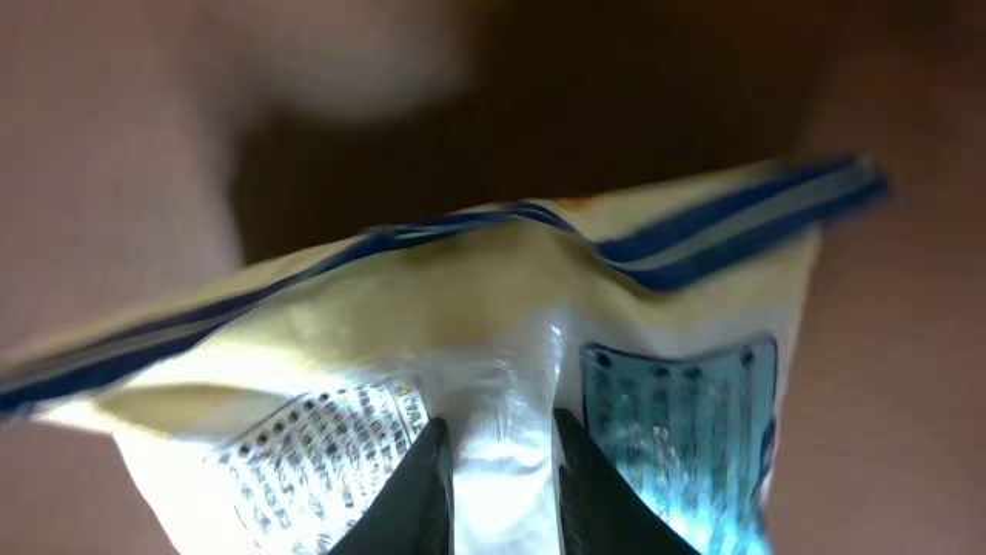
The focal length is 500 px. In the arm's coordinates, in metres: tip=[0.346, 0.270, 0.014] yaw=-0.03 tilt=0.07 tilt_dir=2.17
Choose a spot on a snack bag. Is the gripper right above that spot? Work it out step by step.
Snack bag: at (327, 401)
Where the gripper would land: (488, 442)
Gap right in the picture ≈ -0.033 m
Gap up in the picture ≈ 0.007 m
Picture right, in the arm's axes = (cos(yaw), sin(yaw)) = (cos(-0.03), sin(-0.03)) = (1.000, -0.030)
Picture up, in the arm's axes = (-sin(yaw), cos(yaw)) = (0.030, 1.000)
Move = gap right · picture right + gap up · picture up = -0.033 · (1.000, -0.030) + 0.007 · (0.030, 1.000) = (-0.033, 0.008) m
New position = tip + move = (0.346, 0.270) + (-0.033, 0.008) = (0.313, 0.278) m
Length of the move = √((-0.033)² + 0.008²) = 0.034 m
Lined up (within 0.02 m)? 0.034 ≥ 0.02, so no
